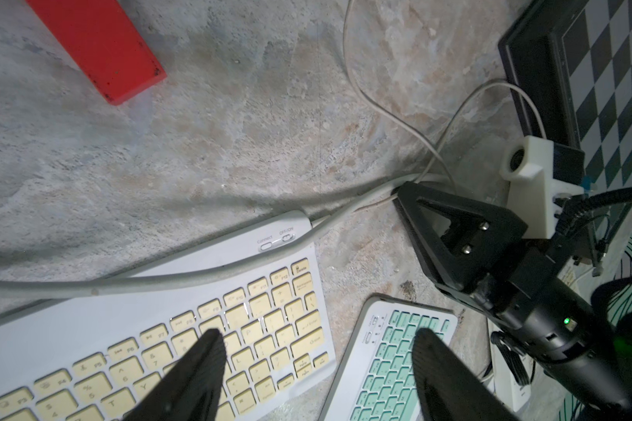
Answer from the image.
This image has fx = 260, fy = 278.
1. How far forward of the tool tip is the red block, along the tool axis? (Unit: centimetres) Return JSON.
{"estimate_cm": 6.9}
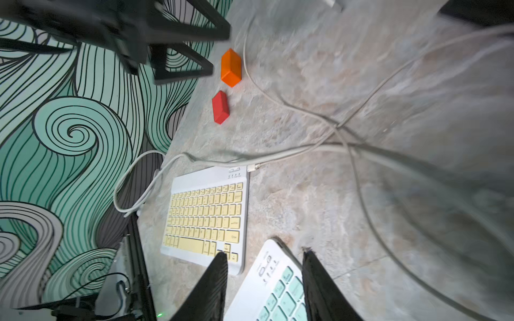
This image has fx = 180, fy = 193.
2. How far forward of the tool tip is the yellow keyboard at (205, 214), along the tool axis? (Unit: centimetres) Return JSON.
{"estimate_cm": 16.4}
